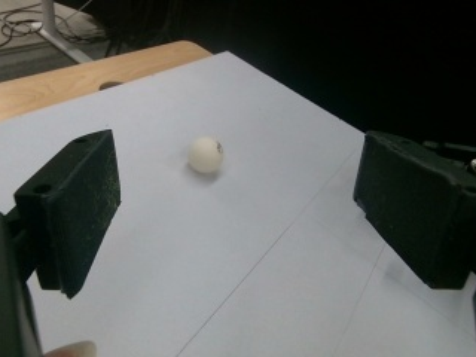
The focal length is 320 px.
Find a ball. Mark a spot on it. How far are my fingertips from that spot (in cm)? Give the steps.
Where the fingertips would meet: pixel (231, 164), depth: about 10.8 cm
Ball: pixel (206, 155), depth: about 34.3 cm
Ahead = object depth - fingertip depth = 34.3 - 10.8 = 23.5 cm
Right of the fingertips: about -1.6 cm
Down from the fingertips: about -2.0 cm
Total distance = sqrt(ahead^2 + right^2 + down^2) = sqrt(23.5^2 + (-1.6)^2 + (-2.0)^2) = 23.6 cm
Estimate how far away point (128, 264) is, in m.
0.268
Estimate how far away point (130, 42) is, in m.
1.924
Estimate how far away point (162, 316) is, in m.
0.245
